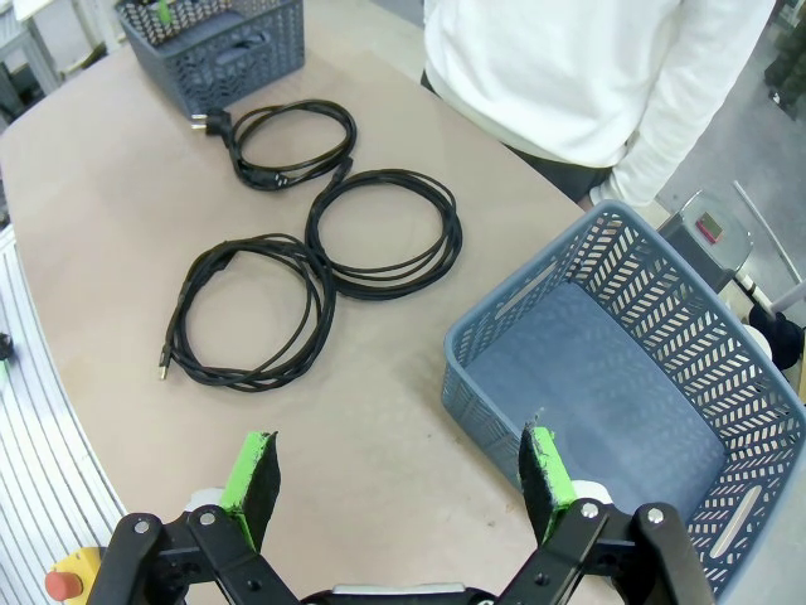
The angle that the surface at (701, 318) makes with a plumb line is 4 deg.
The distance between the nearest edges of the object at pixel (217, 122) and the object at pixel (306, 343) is 49 millimeters.
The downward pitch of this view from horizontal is 64 deg.
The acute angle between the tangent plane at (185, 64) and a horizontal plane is 85 deg.
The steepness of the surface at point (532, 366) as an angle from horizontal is 1 deg.
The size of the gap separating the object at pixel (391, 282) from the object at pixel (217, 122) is 24 millimeters.
